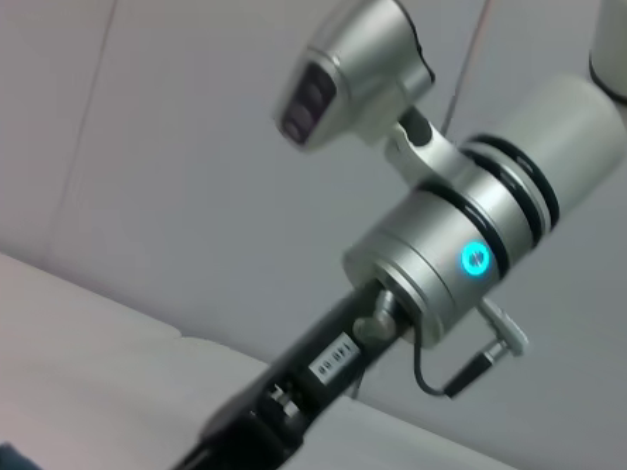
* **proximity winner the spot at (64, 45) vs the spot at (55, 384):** The spot at (55, 384)
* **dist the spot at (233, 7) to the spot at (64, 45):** 21 cm
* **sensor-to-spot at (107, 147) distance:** 97 cm
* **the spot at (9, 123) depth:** 101 cm
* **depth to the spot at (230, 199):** 92 cm
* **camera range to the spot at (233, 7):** 92 cm
